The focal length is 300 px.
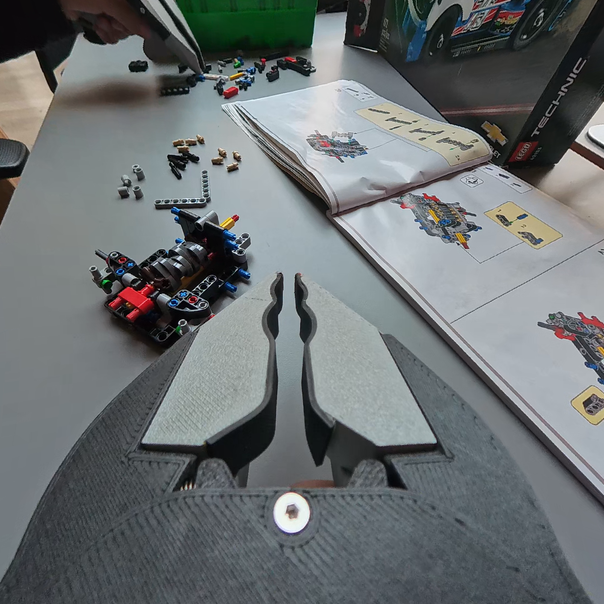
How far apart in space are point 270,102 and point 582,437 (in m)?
0.457

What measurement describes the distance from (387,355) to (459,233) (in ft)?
0.688

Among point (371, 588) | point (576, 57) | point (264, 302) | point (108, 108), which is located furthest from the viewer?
point (108, 108)

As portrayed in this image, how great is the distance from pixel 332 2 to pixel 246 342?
940 millimetres

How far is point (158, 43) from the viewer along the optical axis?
0.412 m

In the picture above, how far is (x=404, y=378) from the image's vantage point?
0.081 metres

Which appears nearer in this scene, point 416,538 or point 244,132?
point 416,538

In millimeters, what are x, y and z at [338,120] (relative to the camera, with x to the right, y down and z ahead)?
(44, -223, 377)

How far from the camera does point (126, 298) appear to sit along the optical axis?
180mm

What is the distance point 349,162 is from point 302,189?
5.5 centimetres

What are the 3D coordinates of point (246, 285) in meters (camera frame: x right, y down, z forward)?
(-0.042, -0.012, 0.223)

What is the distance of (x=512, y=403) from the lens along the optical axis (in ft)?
0.567

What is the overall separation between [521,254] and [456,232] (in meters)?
0.049

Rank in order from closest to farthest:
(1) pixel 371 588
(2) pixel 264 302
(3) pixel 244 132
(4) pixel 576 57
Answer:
(1) pixel 371 588, (2) pixel 264 302, (4) pixel 576 57, (3) pixel 244 132

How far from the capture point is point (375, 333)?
0.320ft

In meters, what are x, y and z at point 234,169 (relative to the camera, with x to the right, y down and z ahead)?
(-0.070, -0.137, 0.313)

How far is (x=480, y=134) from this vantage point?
34.0 cm

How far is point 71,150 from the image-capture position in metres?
0.329

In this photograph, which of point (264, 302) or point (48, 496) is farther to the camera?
point (264, 302)

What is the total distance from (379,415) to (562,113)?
35.9 cm

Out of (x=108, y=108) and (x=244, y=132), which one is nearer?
(x=244, y=132)

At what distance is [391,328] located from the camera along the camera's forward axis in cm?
20.4

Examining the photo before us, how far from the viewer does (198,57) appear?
44.3cm
